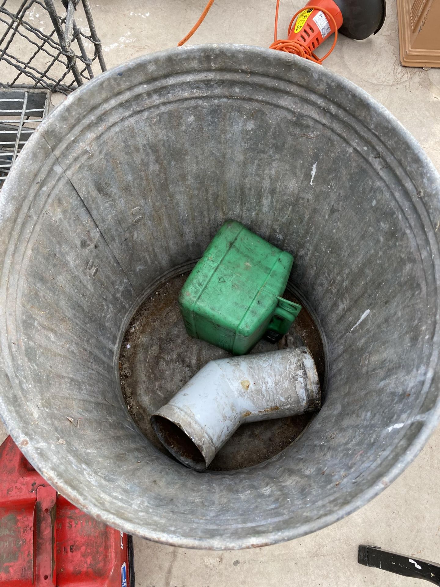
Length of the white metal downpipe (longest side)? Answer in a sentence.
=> I make the white metal downpipe about 30.1 cm.
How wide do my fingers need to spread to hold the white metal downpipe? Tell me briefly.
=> 12.0 cm
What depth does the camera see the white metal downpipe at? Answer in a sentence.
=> The white metal downpipe sits about 86.9 cm away.
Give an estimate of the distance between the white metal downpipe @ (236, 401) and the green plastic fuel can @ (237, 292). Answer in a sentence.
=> My estimate is 19.0 cm.
